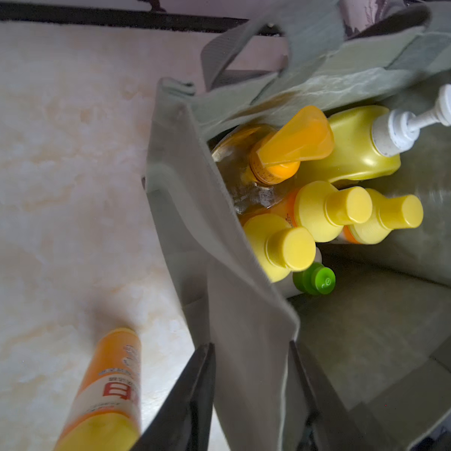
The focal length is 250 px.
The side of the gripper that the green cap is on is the right.
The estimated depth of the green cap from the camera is 230mm.
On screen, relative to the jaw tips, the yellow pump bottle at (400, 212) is higher.
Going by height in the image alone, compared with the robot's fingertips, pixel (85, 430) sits lower.
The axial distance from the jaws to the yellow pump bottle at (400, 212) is 135mm.
